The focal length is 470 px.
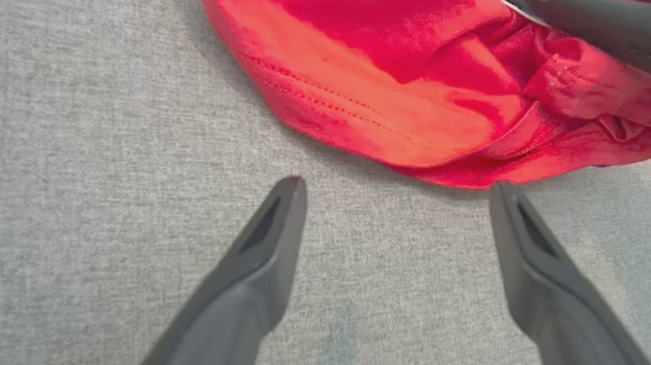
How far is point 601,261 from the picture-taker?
0.212m

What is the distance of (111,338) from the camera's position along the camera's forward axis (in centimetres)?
11.5

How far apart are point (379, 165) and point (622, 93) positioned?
10.3 cm

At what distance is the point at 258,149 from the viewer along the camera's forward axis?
0.488ft

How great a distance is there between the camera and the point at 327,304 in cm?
14.3

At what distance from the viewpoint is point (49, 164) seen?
0.397 ft

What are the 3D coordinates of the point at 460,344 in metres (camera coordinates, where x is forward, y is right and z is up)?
(0.160, 0.048, -0.058)

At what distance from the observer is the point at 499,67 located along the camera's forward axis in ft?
0.569

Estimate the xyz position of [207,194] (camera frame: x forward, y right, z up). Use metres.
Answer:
(0.136, -0.033, -0.003)

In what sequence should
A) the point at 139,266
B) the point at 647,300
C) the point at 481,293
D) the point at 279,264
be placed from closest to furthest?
the point at 279,264, the point at 139,266, the point at 481,293, the point at 647,300

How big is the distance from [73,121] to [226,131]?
0.131 feet

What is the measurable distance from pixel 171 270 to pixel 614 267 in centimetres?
20.6

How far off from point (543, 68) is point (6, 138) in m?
0.169

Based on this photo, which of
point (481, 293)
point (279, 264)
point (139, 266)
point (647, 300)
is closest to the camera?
point (279, 264)

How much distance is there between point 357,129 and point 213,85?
0.047 meters

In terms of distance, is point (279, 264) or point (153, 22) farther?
point (153, 22)

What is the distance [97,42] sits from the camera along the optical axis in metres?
0.138

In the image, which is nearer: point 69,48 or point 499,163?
point 69,48

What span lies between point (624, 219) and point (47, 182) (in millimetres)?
259

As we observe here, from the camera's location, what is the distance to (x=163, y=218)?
0.423 feet

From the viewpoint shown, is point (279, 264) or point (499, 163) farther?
point (499, 163)

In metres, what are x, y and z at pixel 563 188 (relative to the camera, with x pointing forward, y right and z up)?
(0.219, 0.119, -0.003)

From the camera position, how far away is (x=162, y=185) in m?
0.132
